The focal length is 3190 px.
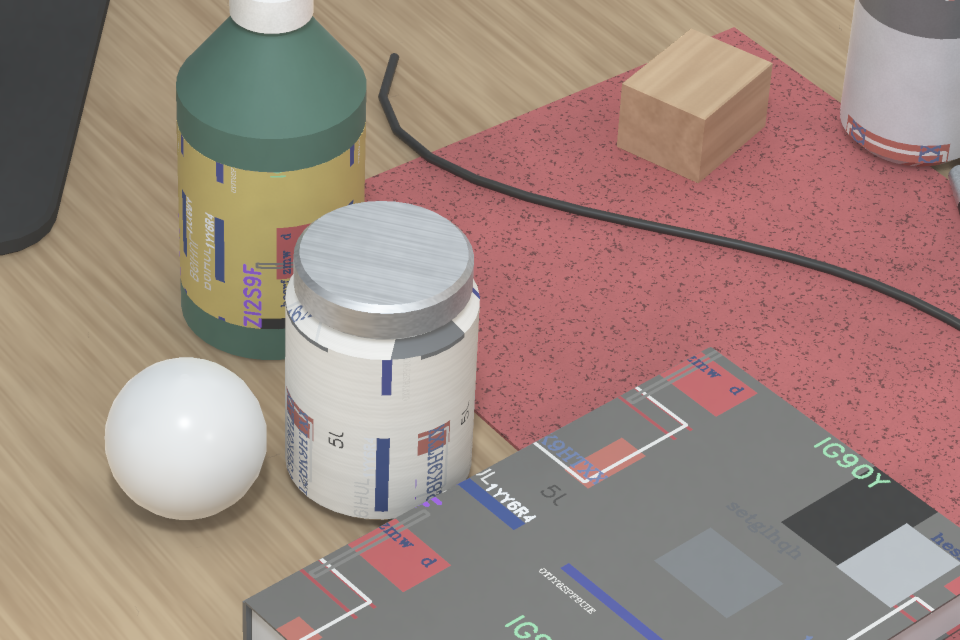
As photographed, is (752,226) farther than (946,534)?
Yes

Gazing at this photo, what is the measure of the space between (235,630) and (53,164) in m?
0.264

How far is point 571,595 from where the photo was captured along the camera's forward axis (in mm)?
1076

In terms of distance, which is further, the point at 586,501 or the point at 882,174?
the point at 882,174

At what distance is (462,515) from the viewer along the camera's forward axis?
1.105 m

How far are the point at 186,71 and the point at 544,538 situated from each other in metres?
0.216

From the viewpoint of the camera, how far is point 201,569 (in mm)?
1110

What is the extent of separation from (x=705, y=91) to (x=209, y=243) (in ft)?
0.760

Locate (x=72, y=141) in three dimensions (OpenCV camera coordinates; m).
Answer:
(-0.164, -0.072, 1.289)

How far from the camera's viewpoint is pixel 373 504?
3.675 feet

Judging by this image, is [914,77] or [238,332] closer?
[238,332]

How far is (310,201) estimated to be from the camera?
1.154 m

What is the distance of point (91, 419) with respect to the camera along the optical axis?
1.169 m

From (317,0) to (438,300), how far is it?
34.6 centimetres

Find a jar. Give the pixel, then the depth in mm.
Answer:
(380, 359), 1078 mm

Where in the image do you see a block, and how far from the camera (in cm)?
(694, 105), 127.9 cm

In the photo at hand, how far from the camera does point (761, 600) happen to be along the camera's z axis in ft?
3.537

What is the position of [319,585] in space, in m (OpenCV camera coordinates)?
(-0.054, 0.089, 1.075)

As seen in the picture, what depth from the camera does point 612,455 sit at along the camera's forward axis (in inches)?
44.58
